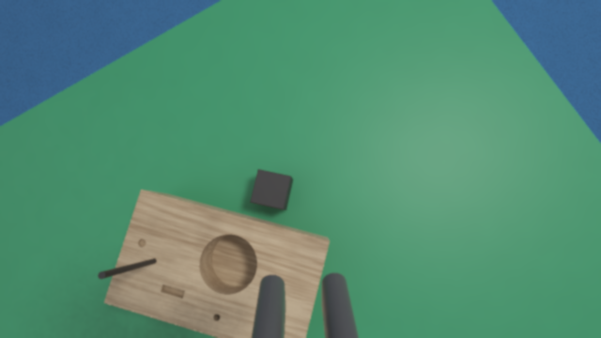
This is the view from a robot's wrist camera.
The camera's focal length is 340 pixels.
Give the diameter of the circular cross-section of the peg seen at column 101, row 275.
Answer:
0.4cm.
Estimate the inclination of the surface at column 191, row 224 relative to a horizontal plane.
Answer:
0 deg.
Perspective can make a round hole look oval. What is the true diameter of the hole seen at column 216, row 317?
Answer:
0.5cm.
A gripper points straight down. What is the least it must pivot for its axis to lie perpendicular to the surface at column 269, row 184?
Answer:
0 deg.
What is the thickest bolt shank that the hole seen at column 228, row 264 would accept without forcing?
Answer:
4.5cm.
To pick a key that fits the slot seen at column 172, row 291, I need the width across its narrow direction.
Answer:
0.6cm.
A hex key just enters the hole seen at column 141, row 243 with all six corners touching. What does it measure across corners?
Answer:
0.6cm.
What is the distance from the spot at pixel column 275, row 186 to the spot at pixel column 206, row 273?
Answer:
8.9cm.
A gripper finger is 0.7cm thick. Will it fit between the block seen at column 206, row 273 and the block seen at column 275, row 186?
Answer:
Yep.
